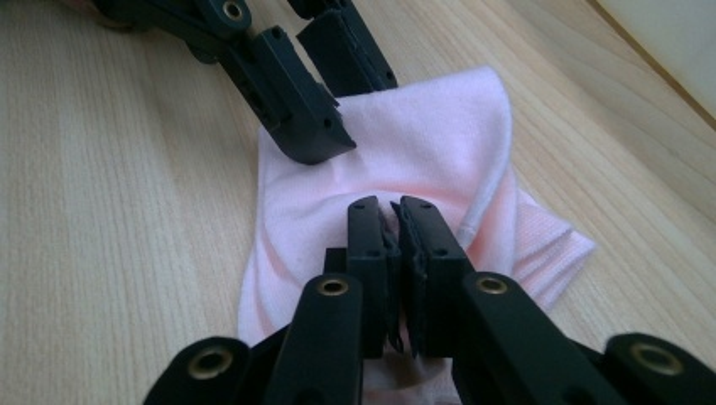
Going by depth from the camera, is pixel (331, 140) the nearer one relative to pixel (429, 34)? (yes/no) Yes.
Pixel (647, 245) vs pixel (211, 66): is the first one farther from the camera? (yes/no) No.
please estimate depth for pixel (664, 159)
I need it in cm. A rough figure will do. Tell me briefly. I'd estimate 14 cm.
depth from camera for pixel (68, 61)
I need it in cm. A rough figure will do. Tell me briefly. 15 cm from the camera.
